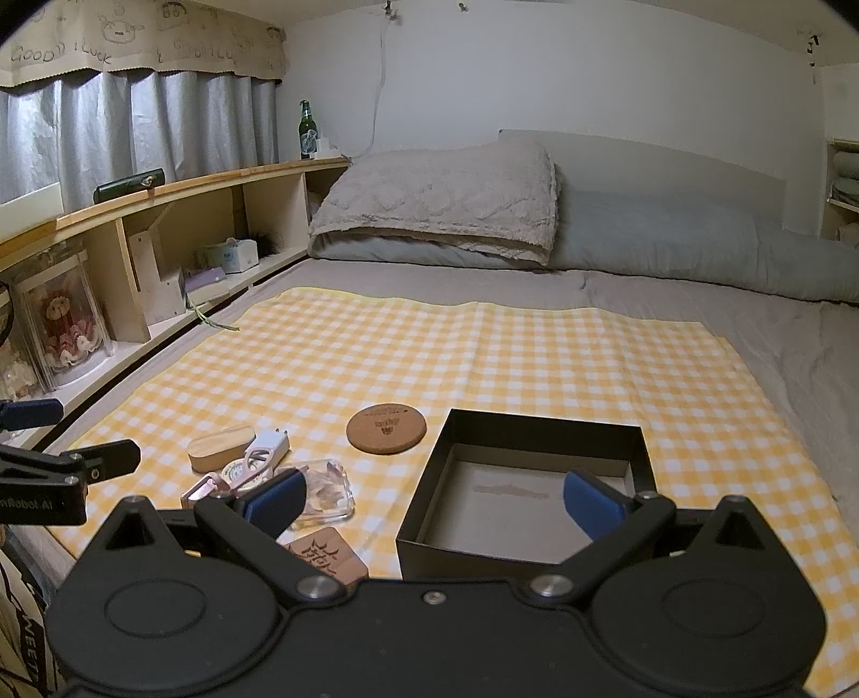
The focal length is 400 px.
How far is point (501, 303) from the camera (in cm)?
86.0
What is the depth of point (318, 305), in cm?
83.4
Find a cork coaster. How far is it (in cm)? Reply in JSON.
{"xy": [383, 430], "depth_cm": 47.9}
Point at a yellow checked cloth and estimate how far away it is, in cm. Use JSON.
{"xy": [311, 357], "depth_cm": 65.3}
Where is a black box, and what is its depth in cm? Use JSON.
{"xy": [487, 512], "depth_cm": 36.6}
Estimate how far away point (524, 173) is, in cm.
102.2
